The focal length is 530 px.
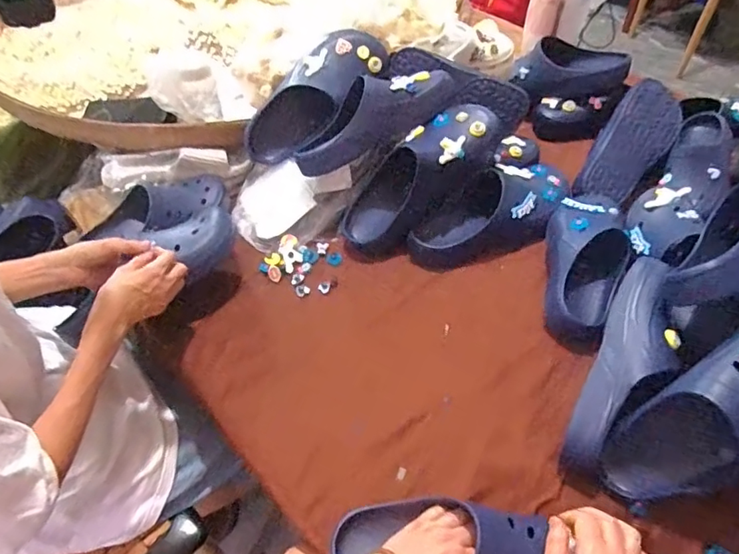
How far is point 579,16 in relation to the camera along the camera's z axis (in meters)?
1.11

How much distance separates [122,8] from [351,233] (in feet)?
3.31

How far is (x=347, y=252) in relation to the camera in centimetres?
87.8

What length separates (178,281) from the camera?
70.1 centimetres

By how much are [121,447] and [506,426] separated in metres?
0.54

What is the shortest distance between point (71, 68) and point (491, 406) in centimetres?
112.8

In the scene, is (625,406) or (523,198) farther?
(523,198)

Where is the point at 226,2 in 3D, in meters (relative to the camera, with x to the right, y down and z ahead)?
(-0.361, -0.690, 1.328)

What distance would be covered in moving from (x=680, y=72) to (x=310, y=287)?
233.8 cm

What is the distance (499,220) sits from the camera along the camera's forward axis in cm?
83.2

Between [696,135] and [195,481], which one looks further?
[696,135]

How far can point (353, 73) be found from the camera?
918 millimetres

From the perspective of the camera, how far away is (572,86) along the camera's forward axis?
1.04 m

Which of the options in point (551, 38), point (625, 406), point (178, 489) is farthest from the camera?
point (551, 38)

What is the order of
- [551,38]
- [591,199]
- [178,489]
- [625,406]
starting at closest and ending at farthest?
1. [625,406]
2. [178,489]
3. [591,199]
4. [551,38]

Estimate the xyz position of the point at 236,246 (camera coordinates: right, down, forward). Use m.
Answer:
(-0.221, -0.050, 0.881)

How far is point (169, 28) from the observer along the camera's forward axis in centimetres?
126.1

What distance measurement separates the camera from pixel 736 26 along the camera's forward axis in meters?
2.25

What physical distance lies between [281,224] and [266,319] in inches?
7.12

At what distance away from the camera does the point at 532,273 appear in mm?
846

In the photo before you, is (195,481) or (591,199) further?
(591,199)

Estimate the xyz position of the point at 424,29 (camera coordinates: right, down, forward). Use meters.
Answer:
(0.110, -0.497, 1.058)

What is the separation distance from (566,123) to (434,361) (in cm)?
59.7
